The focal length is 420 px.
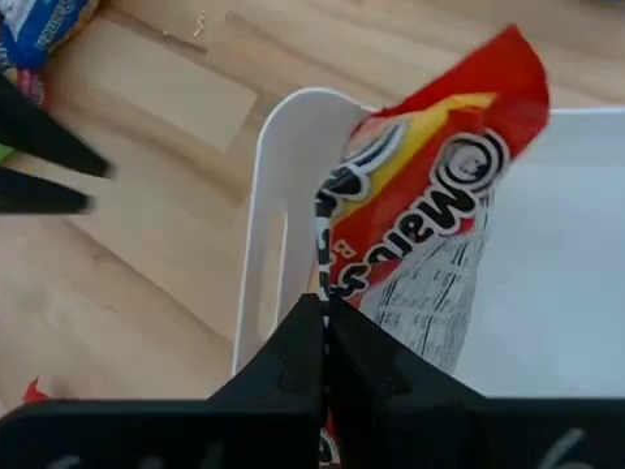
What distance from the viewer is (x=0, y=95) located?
6.18 inches

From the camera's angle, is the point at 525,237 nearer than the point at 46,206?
No

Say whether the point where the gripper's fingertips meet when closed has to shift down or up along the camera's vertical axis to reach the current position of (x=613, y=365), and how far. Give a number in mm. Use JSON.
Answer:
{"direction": "down", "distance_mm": 38}

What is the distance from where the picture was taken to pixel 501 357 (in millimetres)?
203

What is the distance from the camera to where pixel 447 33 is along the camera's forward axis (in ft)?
0.756

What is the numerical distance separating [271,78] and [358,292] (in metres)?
0.187

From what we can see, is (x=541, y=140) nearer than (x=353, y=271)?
No

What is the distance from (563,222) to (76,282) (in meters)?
0.291

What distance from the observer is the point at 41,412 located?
33 mm

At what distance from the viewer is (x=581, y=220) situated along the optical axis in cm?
20.2

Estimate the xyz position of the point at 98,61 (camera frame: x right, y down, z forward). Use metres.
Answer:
(-0.156, -0.126, 0.297)

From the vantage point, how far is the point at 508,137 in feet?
0.328

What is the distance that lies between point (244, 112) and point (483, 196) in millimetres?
187

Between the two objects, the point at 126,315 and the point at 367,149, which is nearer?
the point at 367,149

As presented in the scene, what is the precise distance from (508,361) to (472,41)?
16.2cm

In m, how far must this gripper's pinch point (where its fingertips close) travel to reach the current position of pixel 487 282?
0.128

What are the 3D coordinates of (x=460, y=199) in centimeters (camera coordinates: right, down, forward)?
(3.6, -0.8, 10.5)

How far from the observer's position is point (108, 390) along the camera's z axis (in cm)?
26.0

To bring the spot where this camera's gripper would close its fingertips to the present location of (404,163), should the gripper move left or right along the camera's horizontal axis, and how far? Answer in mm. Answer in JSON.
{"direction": "right", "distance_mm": 18}

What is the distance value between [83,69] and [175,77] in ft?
0.269

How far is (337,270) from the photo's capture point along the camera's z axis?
0.106 m

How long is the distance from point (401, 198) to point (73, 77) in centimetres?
30.1

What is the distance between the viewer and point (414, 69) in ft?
0.763

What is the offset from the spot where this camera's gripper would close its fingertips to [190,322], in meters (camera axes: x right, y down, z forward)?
(-0.077, 0.034, 0.141)

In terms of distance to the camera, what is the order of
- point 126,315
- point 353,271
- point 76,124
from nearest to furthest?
point 353,271 < point 126,315 < point 76,124

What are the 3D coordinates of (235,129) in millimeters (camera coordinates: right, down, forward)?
(-48, -65, 259)

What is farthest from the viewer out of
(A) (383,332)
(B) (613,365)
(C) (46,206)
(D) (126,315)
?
(D) (126,315)
